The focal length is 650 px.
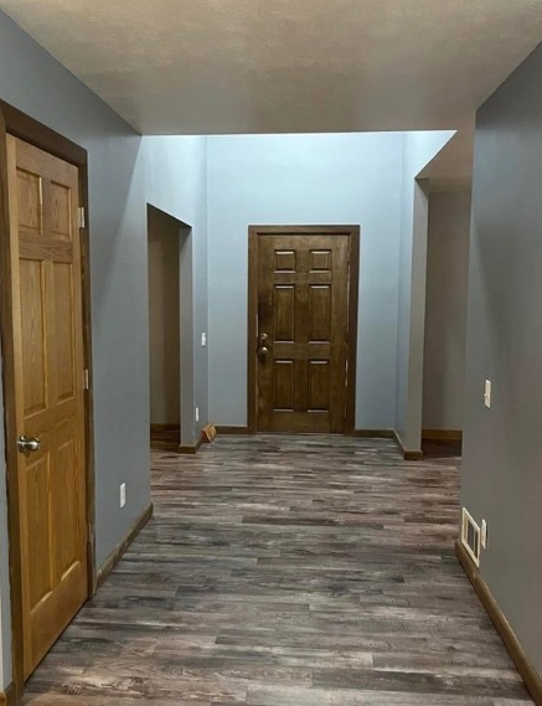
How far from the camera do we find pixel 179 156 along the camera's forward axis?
516cm

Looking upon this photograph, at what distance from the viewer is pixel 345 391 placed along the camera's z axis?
6603 millimetres

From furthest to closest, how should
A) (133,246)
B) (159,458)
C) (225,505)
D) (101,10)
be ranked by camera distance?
(159,458)
(225,505)
(133,246)
(101,10)

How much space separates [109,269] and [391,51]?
5.52 feet

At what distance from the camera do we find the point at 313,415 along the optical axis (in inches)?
262

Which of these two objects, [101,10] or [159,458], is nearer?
[101,10]

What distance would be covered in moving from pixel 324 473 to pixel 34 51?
151 inches

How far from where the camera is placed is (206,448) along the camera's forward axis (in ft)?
19.9

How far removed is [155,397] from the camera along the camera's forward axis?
660 cm

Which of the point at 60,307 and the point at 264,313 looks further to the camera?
the point at 264,313

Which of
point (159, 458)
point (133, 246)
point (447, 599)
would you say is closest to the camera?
point (447, 599)

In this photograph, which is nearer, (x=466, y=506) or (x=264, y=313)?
(x=466, y=506)

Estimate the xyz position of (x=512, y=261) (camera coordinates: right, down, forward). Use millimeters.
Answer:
(1000, -379, 2754)

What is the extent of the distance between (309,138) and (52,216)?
13.9ft

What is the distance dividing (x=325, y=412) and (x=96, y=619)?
4040 mm

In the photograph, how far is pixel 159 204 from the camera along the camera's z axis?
4.56 metres

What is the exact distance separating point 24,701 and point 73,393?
1220 millimetres

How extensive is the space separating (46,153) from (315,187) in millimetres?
4215

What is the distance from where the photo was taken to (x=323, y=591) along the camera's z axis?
3.23m

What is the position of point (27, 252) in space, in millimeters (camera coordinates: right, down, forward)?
(-900, -372, 2355)

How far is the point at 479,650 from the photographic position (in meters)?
2.72

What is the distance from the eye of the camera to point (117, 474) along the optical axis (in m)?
3.49

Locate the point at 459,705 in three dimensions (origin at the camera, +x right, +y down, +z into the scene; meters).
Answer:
(0.68, 1.27, 2.35)
